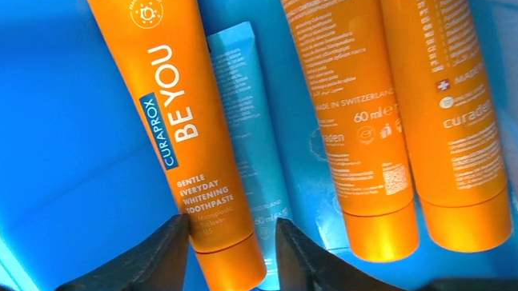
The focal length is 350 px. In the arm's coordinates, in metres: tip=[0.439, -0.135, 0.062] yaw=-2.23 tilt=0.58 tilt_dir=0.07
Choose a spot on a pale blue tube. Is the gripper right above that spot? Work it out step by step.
Pale blue tube: pixel (231, 42)
Spot straight below the gripper: (230, 222)
Error right in the picture ≈ -0.015 m
Error up in the picture ≈ 0.070 m
Picture right, in the arm's axes = (cos(yaw), sin(yaw)) = (cos(-2.23), sin(-2.23)) = (-0.612, -0.790)
Picture up, in the arm's axes = (-sin(yaw), cos(yaw)) = (0.790, -0.612)
Move = error right · picture right + error up · picture up = -0.015 · (-0.612, -0.790) + 0.070 · (0.790, -0.612) = (0.064, -0.031) m
New position = tip + move = (0.439, -0.135) + (0.064, -0.031) = (0.503, -0.166) m
Length of the move = √(0.064² + (-0.031)²) = 0.071 m
Lined up (within 0.02 m)? 0.071 ≥ 0.02, so no
